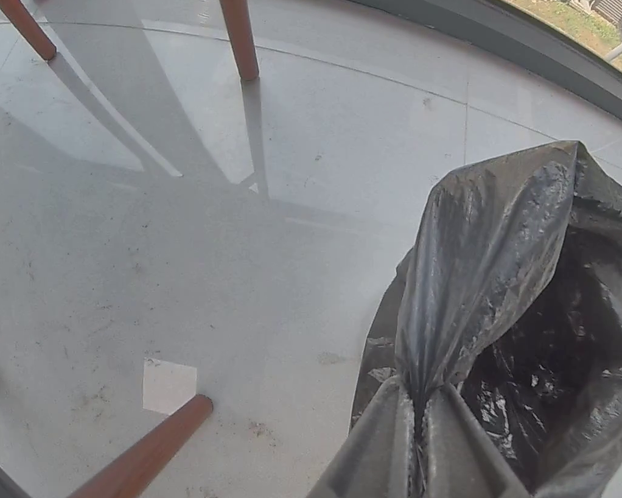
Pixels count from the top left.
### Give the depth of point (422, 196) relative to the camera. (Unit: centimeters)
roughly 41.0 cm

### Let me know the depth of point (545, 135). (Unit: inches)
roughly 17.3 in

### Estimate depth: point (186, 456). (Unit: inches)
roughly 14.2 in

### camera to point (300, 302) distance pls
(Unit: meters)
roughly 0.387 m

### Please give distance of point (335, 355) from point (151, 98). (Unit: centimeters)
roughly 41.3 cm

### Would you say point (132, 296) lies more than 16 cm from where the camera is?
yes

